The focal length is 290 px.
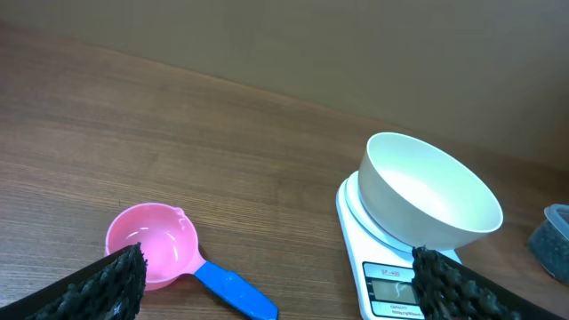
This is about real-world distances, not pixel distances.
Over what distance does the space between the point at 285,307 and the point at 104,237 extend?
0.18 metres

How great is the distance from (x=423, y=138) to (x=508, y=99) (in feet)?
0.69

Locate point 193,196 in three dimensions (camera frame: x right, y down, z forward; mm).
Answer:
(-107, 42, 337)

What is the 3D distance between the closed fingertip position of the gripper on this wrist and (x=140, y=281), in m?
0.05

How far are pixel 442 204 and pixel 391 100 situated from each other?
32.8 cm

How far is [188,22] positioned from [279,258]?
18.03 inches

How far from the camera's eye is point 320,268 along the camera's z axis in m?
0.32

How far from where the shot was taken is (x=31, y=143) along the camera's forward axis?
12.77 inches

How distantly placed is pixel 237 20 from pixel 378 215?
0.43 metres

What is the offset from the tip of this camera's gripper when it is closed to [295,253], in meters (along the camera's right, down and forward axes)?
(0.013, 0.070, 0.225)

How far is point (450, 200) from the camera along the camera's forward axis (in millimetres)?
382

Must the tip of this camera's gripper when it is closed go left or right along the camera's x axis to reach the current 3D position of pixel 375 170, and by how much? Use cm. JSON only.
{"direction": "right", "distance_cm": 9.6}

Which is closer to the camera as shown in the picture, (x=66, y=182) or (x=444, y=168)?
(x=66, y=182)

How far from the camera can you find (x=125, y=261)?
8.5cm

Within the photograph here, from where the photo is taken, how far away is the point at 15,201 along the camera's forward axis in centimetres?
26.9

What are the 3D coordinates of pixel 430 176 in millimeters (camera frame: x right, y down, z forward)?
(202, 22, 399)

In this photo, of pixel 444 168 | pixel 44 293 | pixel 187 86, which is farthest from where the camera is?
pixel 187 86

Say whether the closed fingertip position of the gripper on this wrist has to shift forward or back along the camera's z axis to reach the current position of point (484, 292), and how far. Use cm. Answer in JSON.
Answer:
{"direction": "back", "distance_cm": 2.8}

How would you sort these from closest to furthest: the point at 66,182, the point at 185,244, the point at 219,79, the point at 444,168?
the point at 185,244
the point at 66,182
the point at 444,168
the point at 219,79

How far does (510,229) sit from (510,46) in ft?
1.21

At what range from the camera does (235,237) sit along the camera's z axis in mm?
313

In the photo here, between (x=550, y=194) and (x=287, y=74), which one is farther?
(x=550, y=194)

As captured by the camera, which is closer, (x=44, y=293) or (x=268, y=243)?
(x=44, y=293)

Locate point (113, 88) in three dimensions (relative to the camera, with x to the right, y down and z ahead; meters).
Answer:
(-0.273, -0.115, 0.454)

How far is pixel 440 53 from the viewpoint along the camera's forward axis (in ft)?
1.92

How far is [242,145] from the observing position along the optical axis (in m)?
0.44

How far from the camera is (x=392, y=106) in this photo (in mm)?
657
